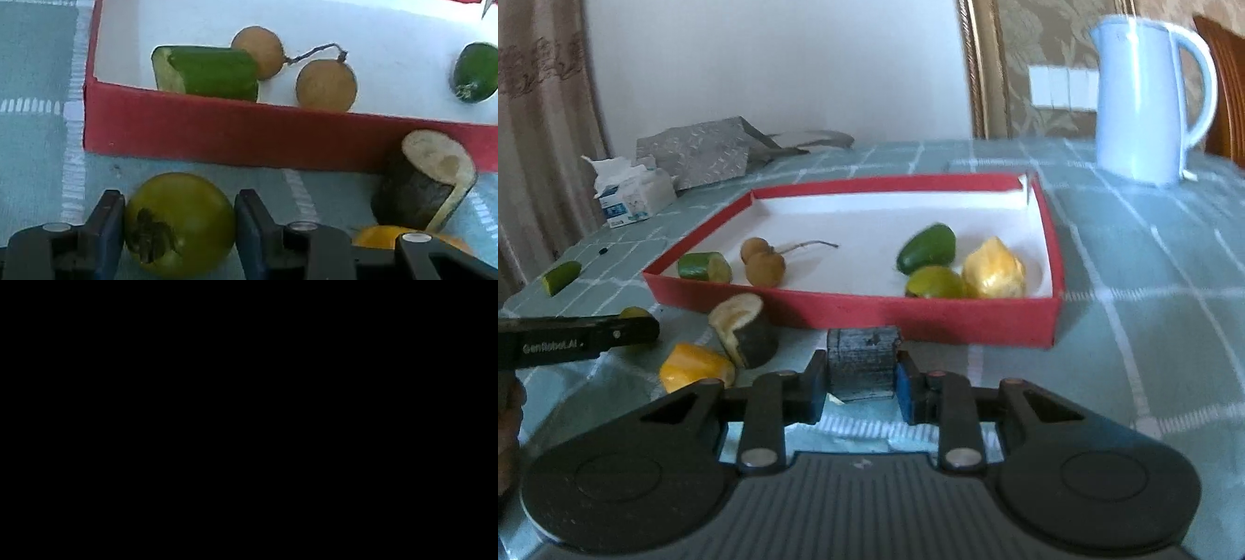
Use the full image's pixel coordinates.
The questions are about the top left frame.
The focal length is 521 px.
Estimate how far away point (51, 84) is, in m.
0.238
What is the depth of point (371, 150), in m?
0.205
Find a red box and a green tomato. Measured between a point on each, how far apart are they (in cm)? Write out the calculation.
Red box: at (351, 140), depth: about 20.1 cm
Green tomato: at (179, 224), depth: about 13.8 cm
Gap across the image: about 7.1 cm
Depth gap = 20.1 - 13.8 = 6.3 cm
Distance = sqrt(gap across the image^2 + depth gap^2) = sqrt(7.1^2 + 6.3^2) = 9.5 cm
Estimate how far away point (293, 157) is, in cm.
20.7
